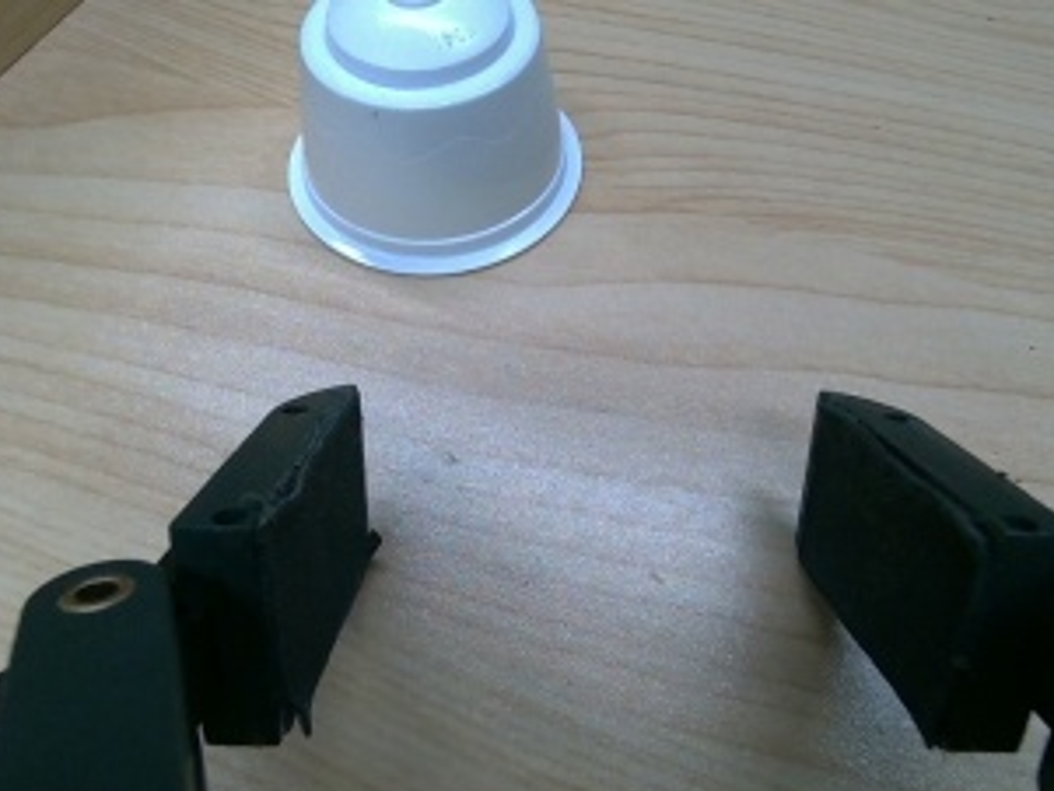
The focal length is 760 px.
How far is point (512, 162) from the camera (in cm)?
12.5
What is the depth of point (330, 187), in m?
0.129
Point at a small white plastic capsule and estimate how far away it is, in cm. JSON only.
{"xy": [432, 120], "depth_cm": 11.4}
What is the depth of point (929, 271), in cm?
13.3
